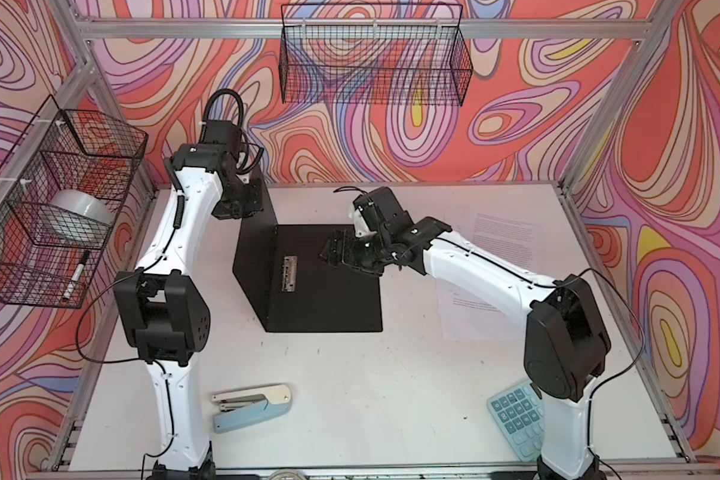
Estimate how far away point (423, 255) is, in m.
0.644
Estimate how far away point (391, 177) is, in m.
1.277
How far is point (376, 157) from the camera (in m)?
1.223
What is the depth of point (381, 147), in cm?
119.8
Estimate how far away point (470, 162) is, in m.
1.234
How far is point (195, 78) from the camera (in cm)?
102.9
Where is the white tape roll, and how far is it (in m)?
(86, 217), 0.713 m
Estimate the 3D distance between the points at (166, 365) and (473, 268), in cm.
42.8
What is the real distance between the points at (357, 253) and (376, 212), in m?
0.113
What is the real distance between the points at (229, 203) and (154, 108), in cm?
46.0
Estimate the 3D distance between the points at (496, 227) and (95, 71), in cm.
102.7
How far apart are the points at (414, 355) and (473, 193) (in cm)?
55.4
